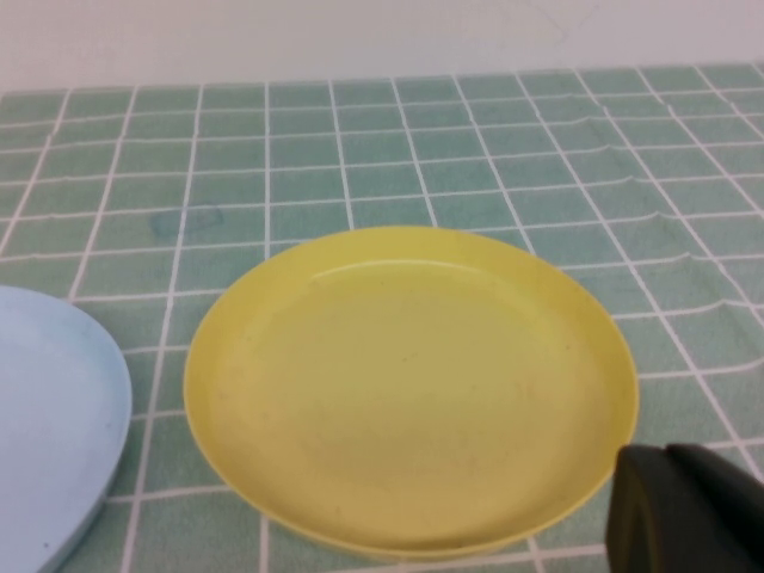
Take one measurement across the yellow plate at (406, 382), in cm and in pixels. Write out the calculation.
Actual size ≈ 18.6 cm
Edge pixels: (184, 393), (638, 393)
Size in pixels = 638 − 184 = 454 px
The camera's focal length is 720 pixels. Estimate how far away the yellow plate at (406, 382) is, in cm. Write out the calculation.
Depth = focal length × actual size ÷ size in pixels = 720 × 18.6 ÷ 454 = 29.5 cm
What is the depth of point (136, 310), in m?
0.352
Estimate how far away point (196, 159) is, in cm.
44.8
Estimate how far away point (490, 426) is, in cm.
30.4
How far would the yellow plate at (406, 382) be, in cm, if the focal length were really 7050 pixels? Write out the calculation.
Depth = focal length × actual size ÷ size in pixels = 7050 × 18.6 ÷ 454 = 288.8 cm
